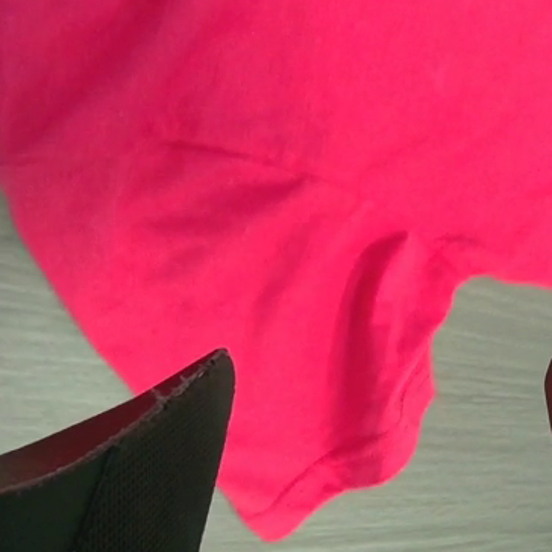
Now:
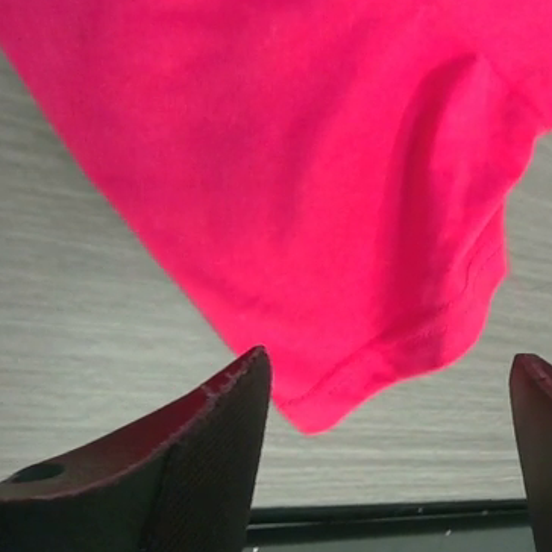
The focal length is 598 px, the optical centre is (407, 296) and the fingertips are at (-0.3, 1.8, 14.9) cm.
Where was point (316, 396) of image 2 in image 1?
[276, 509]
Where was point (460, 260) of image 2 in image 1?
[396, 394]
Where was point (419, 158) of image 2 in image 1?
[361, 315]
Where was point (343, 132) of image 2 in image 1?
[299, 299]
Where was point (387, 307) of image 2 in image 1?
[336, 431]
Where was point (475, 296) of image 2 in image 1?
[409, 420]
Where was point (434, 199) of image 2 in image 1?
[374, 348]
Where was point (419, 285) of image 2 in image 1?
[363, 416]
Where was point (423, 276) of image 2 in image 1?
[366, 409]
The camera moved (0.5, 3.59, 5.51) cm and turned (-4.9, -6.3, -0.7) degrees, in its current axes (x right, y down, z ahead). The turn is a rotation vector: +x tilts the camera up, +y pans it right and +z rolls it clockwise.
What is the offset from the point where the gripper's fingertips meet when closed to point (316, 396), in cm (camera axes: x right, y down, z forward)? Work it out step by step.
In image 1: (276, 509)
Lens distortion: small
Corrected for the turn = (276, 509) rotated by (4.9, 6.3, 0.7) degrees = (344, 449)
Disparity in y = 449 - 396 = 53 px
Pixels from centre = 449 - 296 = 153 px
Depth = (focal length * move down - pixels from centre * move ahead) / disparity = (598 * 3.59 - 153 * 5.51) / 53 = (2146.82 - 843.03) / 53 = 1303.79 / 53 = 24.6 cm
Right of the camera = (x - centre x) * depth / focal length = (316 - 407) * 24.6 / 598 = -3.7 cm
Down from the camera = (y - centre y) * depth / focal length = (396 - 296) * 24.6 / 598 = 4.1 cm
From the fingertips = (right, down, depth) - fingertips = (-3.7, 4.1, 24.6) - (-0.3, 1.8, 14.9) = (-3.4, 2.3, 9.7) cm
Between the fingers? no
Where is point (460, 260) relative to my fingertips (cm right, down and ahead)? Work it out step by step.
In image 1: (396, 394)
Lens distortion: small
Corrected for the turn = (396, 394) rotated by (4.9, 6.3, 0.7) degrees = (461, 343)
Disparity in y = 343 - 260 = 83 px
Pixels from centre = 343 - 296 = 47 px
Depth = (focal length * move down - pixels from centre * move ahead) / disparity = (598 * 3.59 - 47 * 5.51) / 83 = (2146.82 - 258.97) / 83 = 1887.85 / 83 = 22.7 cm
Right of the camera = (x - centre x) * depth / focal length = (460 - 407) * 22.7 / 598 = 2.0 cm
Down from the camera = (y - centre y) * depth / focal length = (260 - 296) * 22.7 / 598 = -1.4 cm
From the fingertips = (right, down, depth) - fingertips = (2.0, -1.4, 22.7) - (-0.3, 1.8, 14.9) = (2.3, -3.2, 7.8) cm
Between the fingers? no
